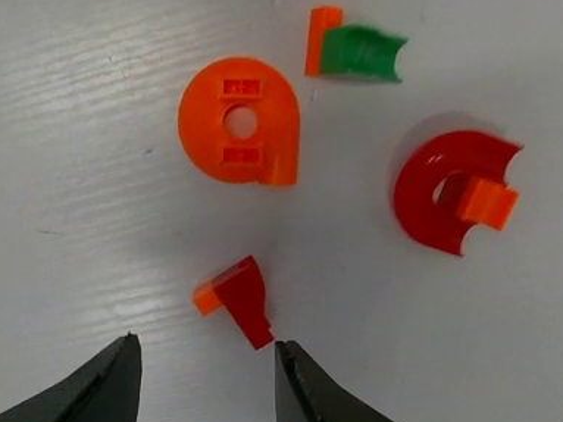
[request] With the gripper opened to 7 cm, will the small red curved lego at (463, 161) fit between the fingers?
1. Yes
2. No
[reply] 1
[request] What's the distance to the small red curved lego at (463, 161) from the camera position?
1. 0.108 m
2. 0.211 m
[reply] 2
